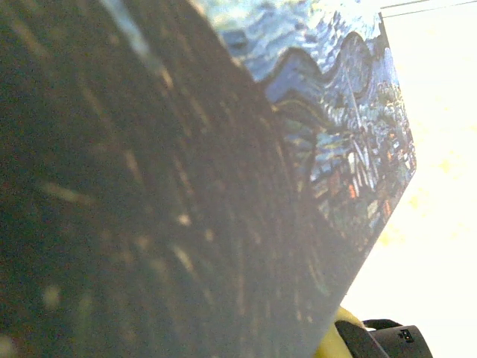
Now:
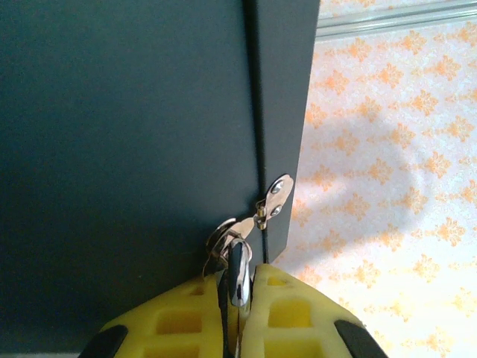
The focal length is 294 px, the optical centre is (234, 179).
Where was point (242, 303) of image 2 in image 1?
moved
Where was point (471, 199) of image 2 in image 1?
out of view
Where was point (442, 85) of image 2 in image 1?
out of view
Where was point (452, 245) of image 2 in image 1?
out of view
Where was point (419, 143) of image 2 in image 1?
out of view
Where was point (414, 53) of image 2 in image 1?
out of view
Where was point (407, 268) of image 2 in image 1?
out of view
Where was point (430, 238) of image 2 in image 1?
out of view
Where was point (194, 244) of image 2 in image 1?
on the gripper
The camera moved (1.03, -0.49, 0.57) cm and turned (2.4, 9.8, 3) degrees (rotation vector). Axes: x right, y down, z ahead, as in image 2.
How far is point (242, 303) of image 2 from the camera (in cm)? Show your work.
Match in image 1: it moved, so can't triangulate
Depth ≈ 6.8 cm
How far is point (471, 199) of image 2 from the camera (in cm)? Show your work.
Match in image 1: out of view, so can't triangulate
Depth ≈ 61.0 cm
